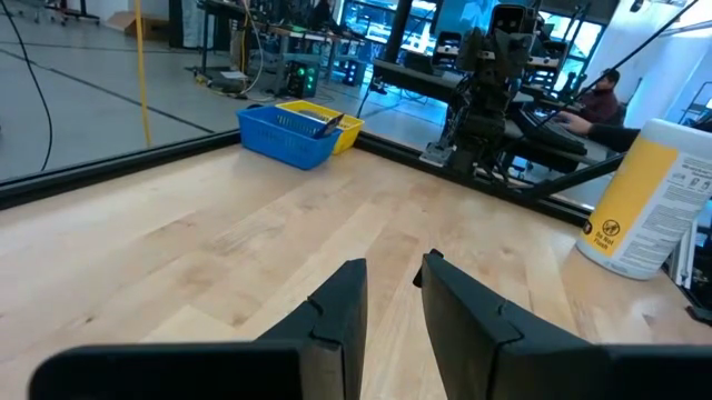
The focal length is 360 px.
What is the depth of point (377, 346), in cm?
29.0
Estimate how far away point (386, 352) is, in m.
0.286
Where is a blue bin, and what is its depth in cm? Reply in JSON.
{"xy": [278, 131], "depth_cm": 56.2}
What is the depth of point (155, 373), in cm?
3.6
